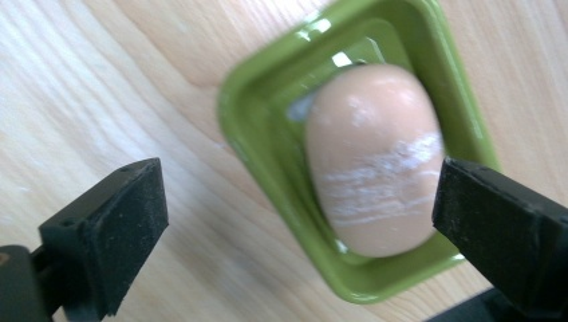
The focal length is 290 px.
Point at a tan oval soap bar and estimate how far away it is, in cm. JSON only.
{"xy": [375, 145], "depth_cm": 12.1}
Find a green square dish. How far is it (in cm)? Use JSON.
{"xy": [366, 31], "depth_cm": 12.7}
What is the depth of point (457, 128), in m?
0.13
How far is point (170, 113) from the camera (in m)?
0.15
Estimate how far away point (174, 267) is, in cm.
17.8
